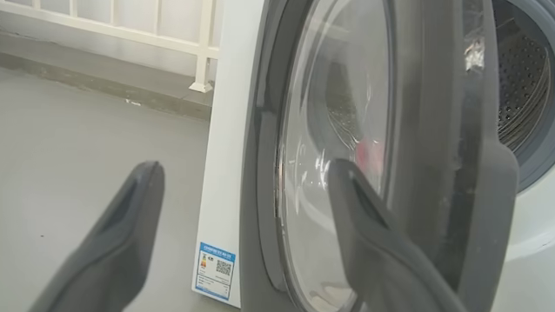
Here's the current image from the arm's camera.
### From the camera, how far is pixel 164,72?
165.5 cm

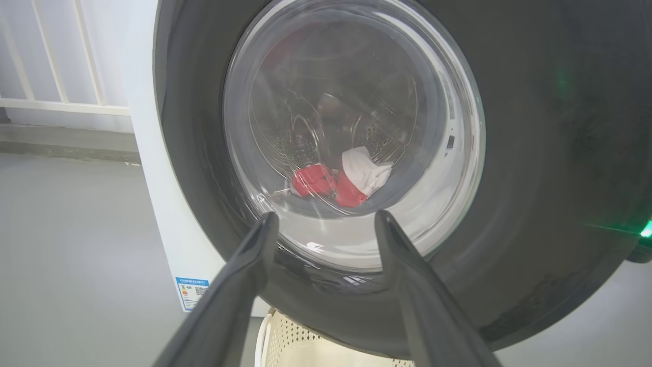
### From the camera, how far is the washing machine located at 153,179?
38.5 cm

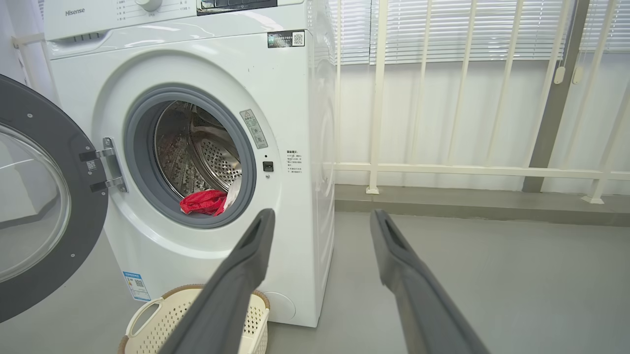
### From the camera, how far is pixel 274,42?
40.9 cm

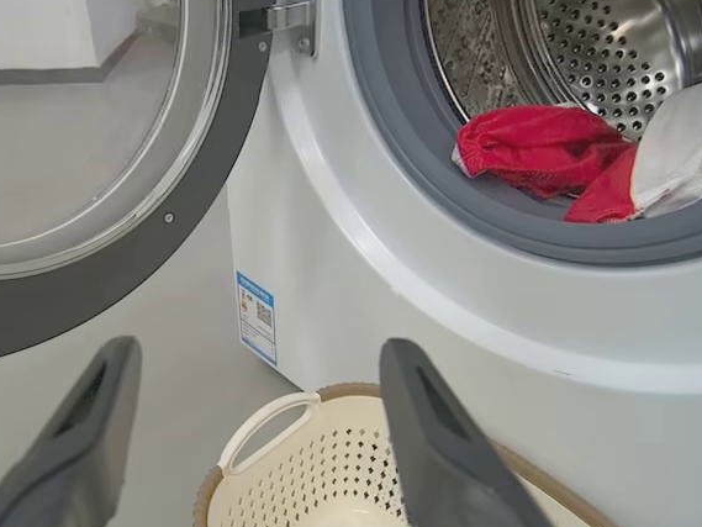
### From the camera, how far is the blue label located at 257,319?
69.6 cm

